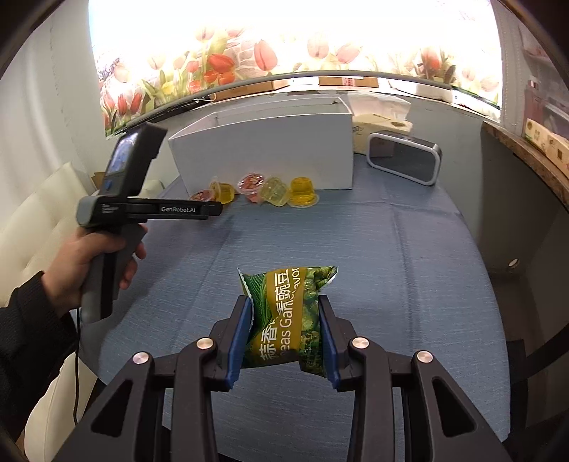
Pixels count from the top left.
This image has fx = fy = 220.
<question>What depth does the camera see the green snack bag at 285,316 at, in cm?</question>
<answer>10.0 centimeters</answer>
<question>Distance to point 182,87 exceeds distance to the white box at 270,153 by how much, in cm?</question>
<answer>20.8 centimeters</answer>
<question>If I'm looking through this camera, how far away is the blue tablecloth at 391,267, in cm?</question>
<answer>20.6 centimeters</answer>
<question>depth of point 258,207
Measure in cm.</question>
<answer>31.6 centimeters</answer>
